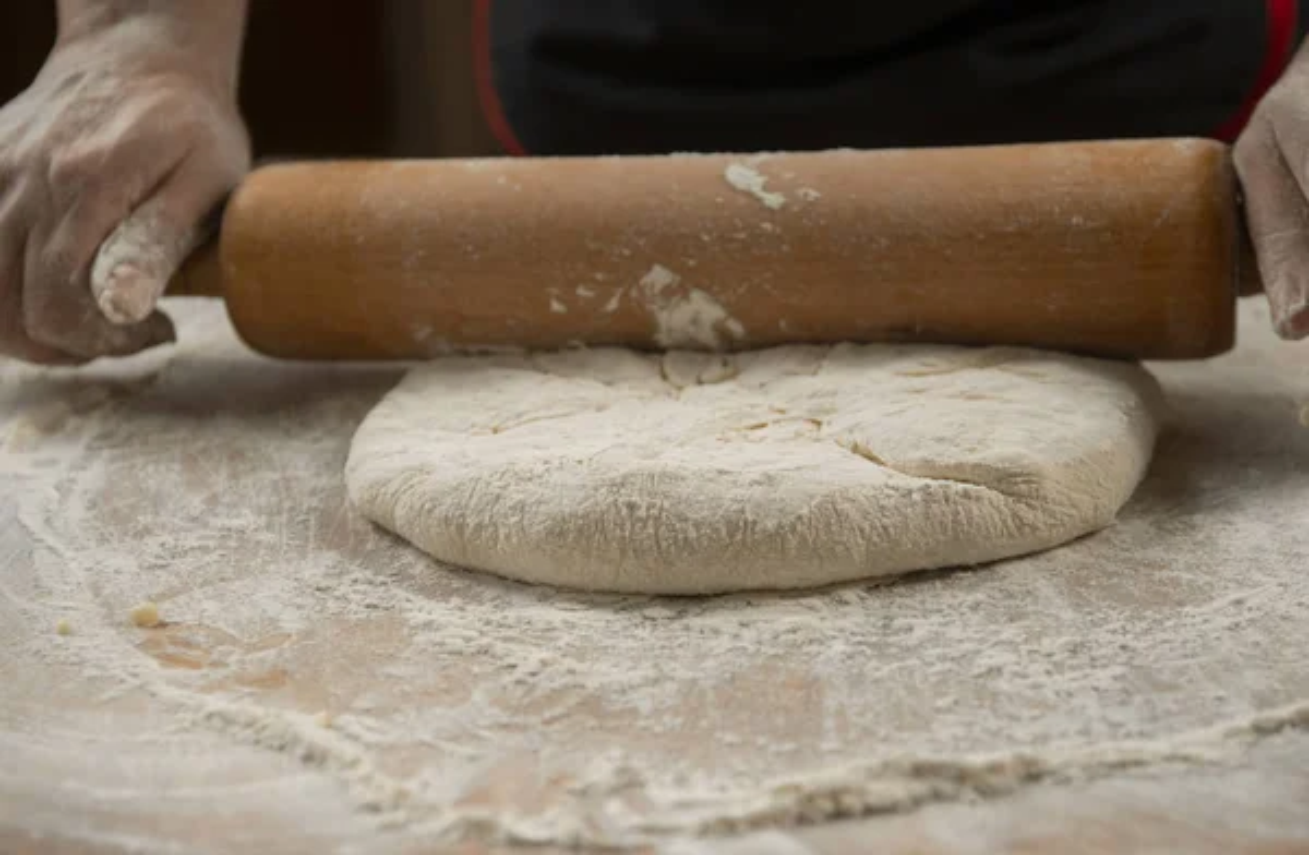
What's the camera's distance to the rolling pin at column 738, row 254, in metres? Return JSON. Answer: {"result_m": 0.635}
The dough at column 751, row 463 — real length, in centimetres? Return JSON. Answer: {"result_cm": 21.6}
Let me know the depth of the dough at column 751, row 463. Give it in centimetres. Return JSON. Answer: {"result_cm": 56.1}
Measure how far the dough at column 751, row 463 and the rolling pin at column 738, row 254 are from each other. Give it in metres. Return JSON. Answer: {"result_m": 0.096}
